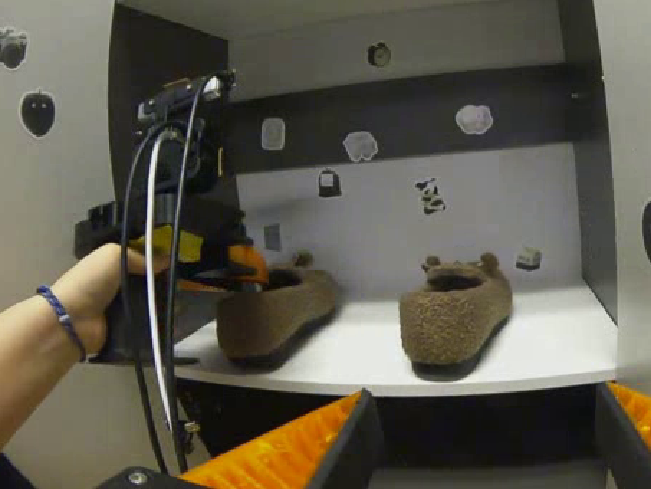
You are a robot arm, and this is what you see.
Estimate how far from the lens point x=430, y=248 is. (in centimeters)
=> 64.3
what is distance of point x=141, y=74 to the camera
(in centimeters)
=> 48.3
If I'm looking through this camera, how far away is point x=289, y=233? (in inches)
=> 28.0
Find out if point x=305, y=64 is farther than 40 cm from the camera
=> Yes.
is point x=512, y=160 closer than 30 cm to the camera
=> No.
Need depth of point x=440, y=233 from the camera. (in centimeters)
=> 63.3
